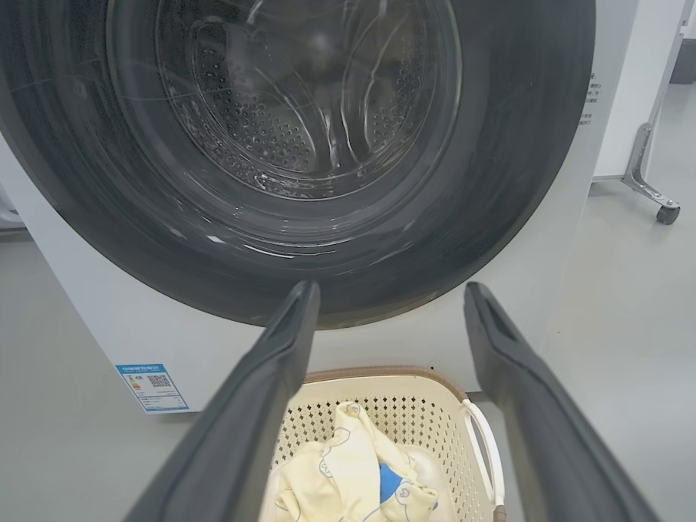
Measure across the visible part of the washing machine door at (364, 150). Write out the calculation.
Physical size ≈ 45.9 cm
Endpoints: (13, 150), (567, 150)
Size in pixels = 567 - 13 = 554 px
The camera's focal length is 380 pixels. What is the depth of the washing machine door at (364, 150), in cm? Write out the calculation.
Distance = focal length · physical size / size in pixels = 380 · 45.9 / 554 = 31.5 cm
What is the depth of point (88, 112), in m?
0.311
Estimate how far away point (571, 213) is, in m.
0.399
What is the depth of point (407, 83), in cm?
34.9
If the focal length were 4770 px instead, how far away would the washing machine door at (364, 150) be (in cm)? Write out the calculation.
Distance = focal length · physical size / size in pixels = 4770 · 45.9 / 554 = 395.2 cm
